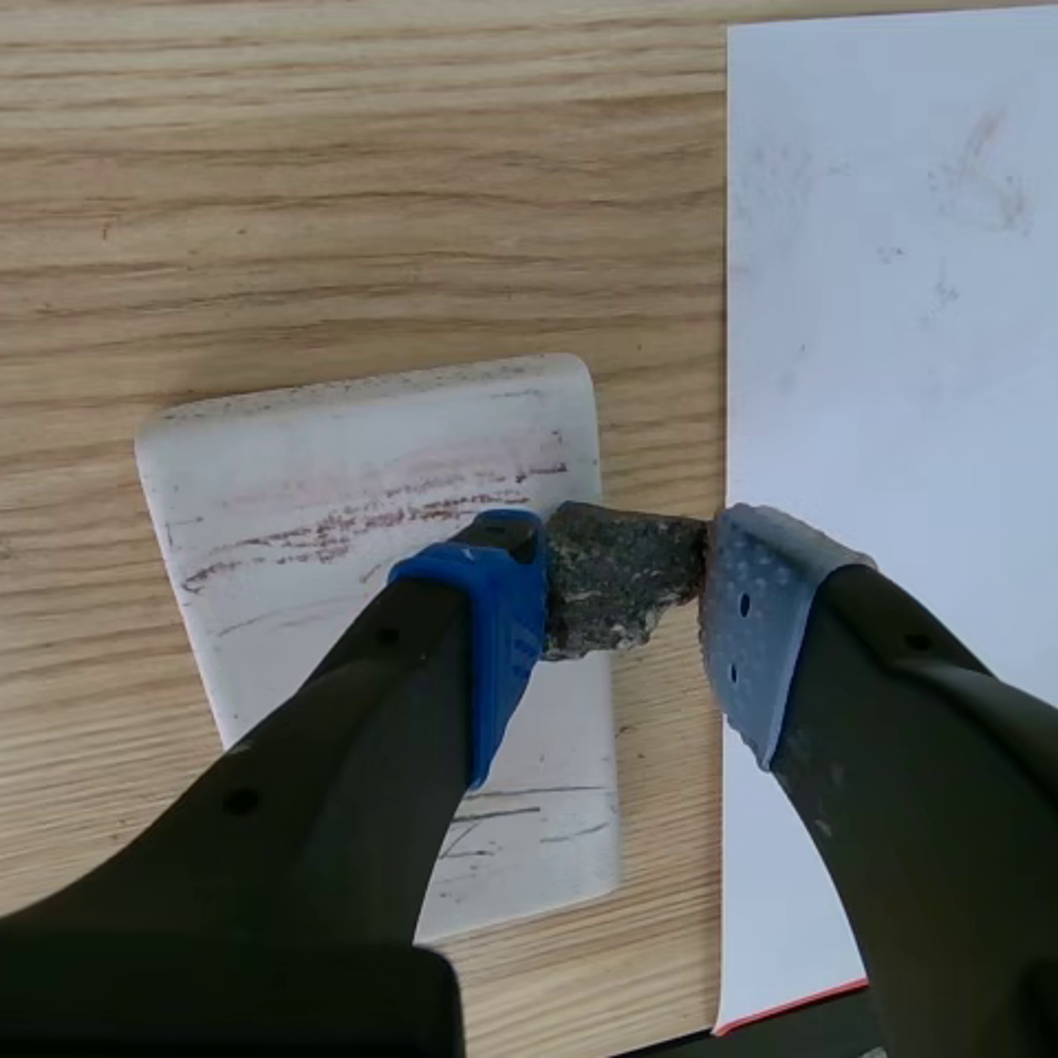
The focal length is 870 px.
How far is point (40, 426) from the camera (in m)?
0.114
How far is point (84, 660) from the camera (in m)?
0.129
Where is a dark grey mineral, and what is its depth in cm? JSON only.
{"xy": [620, 563], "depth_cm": 13.1}
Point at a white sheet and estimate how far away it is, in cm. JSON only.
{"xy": [988, 221], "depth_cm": 13.1}
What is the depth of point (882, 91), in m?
0.120
